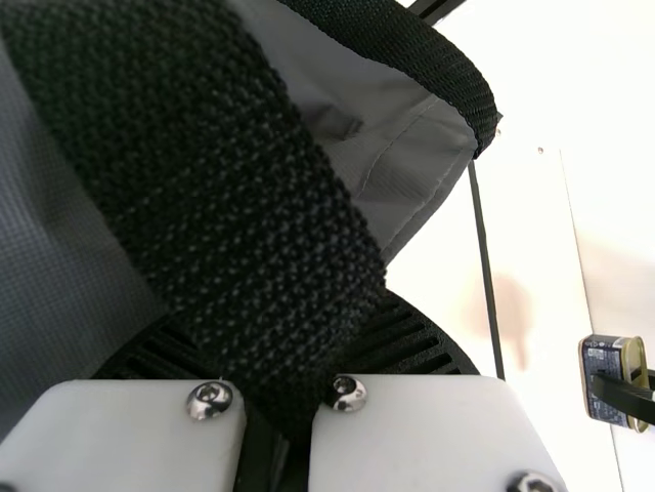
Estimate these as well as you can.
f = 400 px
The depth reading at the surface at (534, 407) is 52.1 cm.
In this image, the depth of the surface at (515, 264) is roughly 55.8 cm.
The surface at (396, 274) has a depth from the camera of 41.8 cm.
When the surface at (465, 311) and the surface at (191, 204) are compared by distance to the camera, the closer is the surface at (191, 204).
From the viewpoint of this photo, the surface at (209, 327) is 6.9 cm away.
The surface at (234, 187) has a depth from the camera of 7.1 cm.
